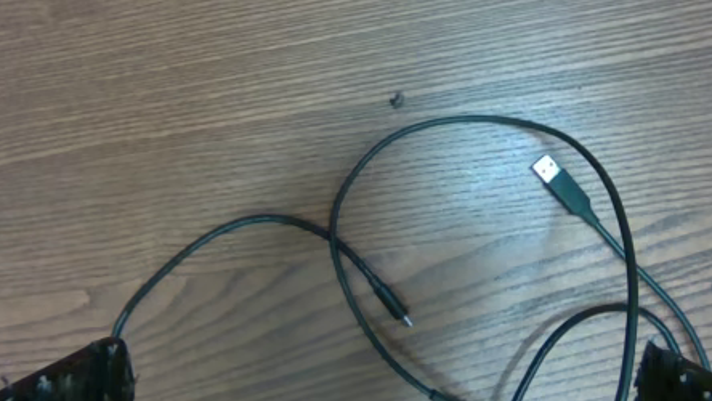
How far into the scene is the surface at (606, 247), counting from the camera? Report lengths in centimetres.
about 29.9 centimetres
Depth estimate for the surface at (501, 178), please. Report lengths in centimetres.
about 30.6 centimetres
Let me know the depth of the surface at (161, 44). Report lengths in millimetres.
about 333 millimetres
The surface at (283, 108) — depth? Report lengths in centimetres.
about 32.3 centimetres
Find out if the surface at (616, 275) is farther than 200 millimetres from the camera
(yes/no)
yes
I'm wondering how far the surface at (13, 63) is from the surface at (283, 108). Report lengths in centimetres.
about 17.9 centimetres
